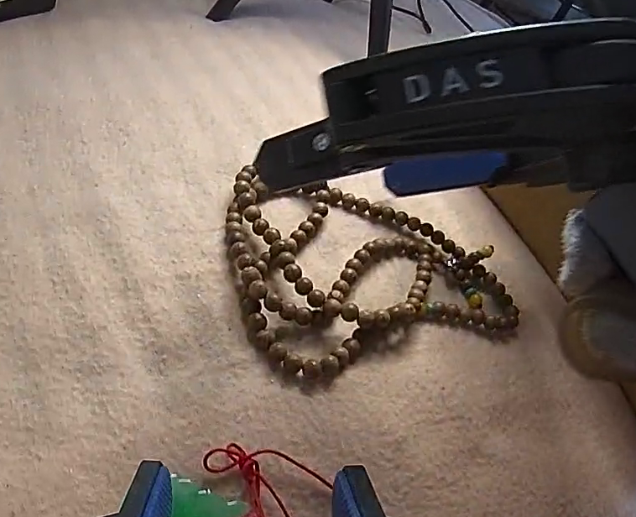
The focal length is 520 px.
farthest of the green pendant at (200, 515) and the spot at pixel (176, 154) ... spot at pixel (176, 154)
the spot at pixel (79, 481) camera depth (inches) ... 4.9
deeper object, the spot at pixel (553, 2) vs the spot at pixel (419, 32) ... spot at pixel (553, 2)
